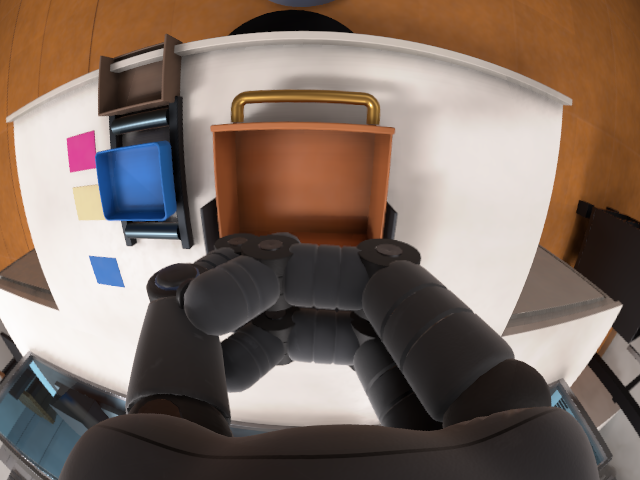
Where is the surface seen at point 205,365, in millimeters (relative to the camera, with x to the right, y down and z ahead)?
(-30, 33, 61)

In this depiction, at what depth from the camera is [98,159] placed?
29.4cm

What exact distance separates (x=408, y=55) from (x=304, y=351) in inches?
15.35

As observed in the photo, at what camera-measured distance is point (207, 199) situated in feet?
1.260

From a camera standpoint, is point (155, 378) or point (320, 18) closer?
point (155, 378)

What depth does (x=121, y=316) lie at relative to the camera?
0.484m

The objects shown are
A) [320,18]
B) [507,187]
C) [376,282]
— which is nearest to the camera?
[376,282]

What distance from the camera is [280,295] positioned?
3.57 inches

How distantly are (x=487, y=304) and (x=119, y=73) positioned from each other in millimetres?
814

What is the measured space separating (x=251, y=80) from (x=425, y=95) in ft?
0.811

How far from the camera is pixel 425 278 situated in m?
0.072

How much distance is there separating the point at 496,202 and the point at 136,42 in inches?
65.45

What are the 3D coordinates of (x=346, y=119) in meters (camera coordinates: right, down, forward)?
(0.037, -0.166, 0.342)

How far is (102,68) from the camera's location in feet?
0.817

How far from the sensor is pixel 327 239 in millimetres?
375

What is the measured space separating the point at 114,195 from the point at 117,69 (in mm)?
207

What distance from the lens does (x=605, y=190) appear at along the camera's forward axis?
3.927 ft

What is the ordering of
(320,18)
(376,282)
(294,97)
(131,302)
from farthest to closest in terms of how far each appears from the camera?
(320,18)
(131,302)
(294,97)
(376,282)

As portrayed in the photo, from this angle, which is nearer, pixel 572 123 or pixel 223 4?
pixel 223 4

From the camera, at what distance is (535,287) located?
2.285 feet

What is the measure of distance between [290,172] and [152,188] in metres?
0.213

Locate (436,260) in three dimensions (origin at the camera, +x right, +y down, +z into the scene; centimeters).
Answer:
(20.1, 3.5, 43.0)

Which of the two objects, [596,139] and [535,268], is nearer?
[535,268]
